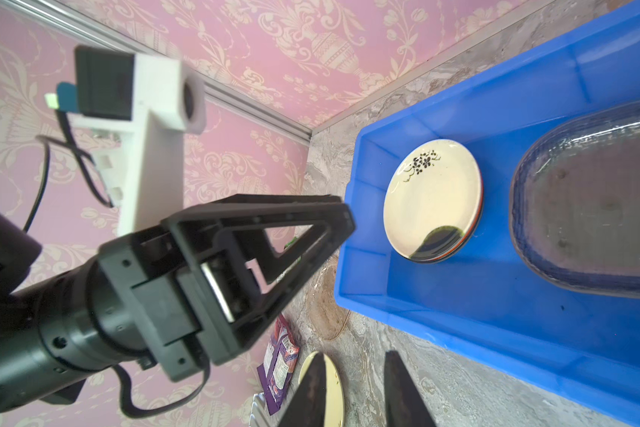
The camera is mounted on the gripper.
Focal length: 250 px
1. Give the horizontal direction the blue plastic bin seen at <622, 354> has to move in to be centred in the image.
left
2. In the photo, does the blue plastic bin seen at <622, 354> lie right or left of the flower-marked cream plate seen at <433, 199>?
right
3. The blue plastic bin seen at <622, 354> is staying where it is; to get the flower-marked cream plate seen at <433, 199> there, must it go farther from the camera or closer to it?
closer
